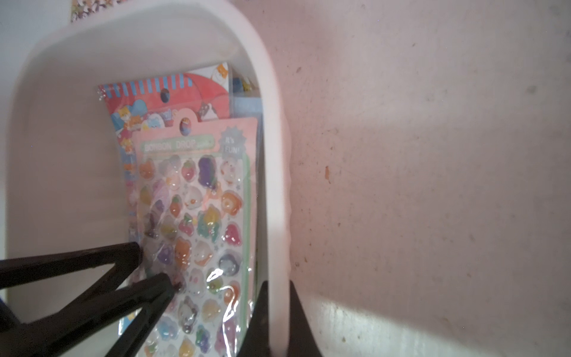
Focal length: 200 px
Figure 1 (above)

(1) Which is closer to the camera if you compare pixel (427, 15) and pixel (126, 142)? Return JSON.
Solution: {"value": "pixel (427, 15)"}
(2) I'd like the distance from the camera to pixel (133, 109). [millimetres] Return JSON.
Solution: {"value_mm": 126}
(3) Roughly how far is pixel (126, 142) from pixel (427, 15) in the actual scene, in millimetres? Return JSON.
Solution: {"value_mm": 190}
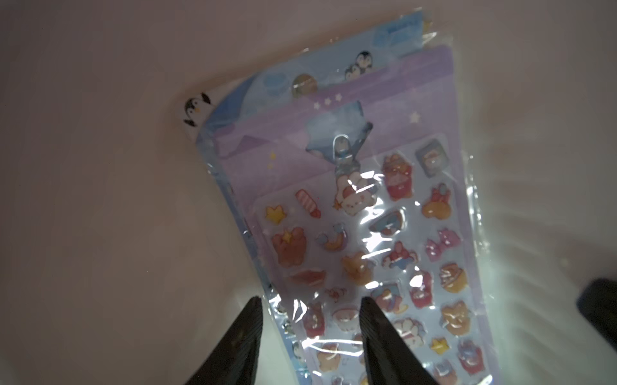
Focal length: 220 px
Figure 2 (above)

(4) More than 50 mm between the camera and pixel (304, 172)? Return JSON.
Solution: {"value": true}
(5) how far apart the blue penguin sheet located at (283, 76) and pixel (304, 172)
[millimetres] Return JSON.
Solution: {"value_mm": 39}
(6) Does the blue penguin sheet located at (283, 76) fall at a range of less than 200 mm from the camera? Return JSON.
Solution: {"value": true}
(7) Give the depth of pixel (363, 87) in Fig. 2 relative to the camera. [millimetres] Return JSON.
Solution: {"value_mm": 88}
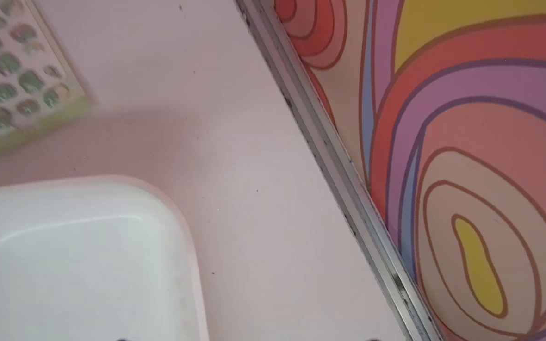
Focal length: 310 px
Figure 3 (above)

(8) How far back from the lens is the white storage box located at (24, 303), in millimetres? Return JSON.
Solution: {"value_mm": 202}
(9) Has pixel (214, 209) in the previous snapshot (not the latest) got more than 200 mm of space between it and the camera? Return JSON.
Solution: {"value": false}
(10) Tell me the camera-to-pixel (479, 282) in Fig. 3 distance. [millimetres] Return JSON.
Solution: {"value_mm": 273}
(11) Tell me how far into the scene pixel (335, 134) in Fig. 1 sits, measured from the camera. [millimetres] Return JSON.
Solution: {"value_mm": 116}
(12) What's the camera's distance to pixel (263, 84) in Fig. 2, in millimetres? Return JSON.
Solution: {"value_mm": 90}
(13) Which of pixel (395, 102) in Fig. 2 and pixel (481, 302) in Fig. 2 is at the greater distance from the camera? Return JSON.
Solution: {"value": "pixel (481, 302) in Fig. 2"}
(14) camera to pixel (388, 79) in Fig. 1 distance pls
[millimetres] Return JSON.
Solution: {"value_mm": 107}
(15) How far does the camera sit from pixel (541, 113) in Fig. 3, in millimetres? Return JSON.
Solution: {"value_mm": 198}
